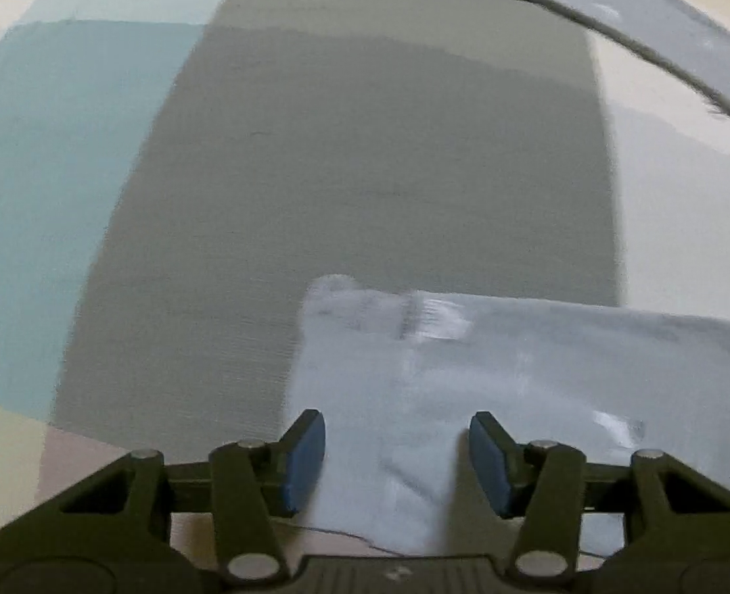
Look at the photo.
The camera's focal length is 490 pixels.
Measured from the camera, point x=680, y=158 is 244 mm away.
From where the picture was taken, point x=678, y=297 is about 207 mm away.
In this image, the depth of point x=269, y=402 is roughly 180 mm.
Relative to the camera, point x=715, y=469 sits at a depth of 175 mm.
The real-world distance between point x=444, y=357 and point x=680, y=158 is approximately 200 mm.
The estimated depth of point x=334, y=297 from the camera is 196 mm.
